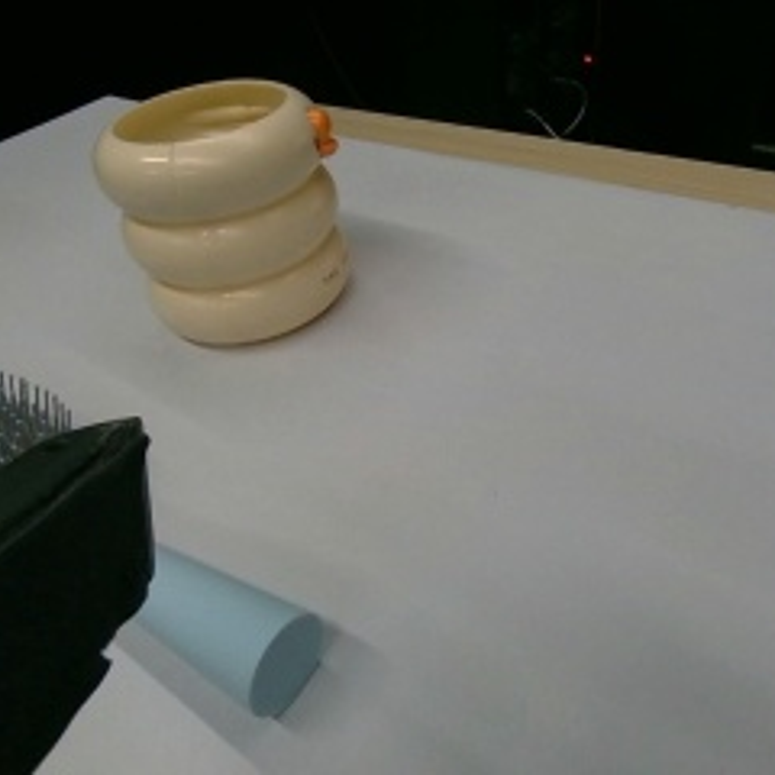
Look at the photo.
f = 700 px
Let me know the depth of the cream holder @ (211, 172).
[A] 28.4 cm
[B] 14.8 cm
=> [A] 28.4 cm
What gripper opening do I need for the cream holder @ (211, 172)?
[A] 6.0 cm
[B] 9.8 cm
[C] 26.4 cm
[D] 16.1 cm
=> [B] 9.8 cm
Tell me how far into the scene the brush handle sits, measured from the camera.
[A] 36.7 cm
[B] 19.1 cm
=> [B] 19.1 cm
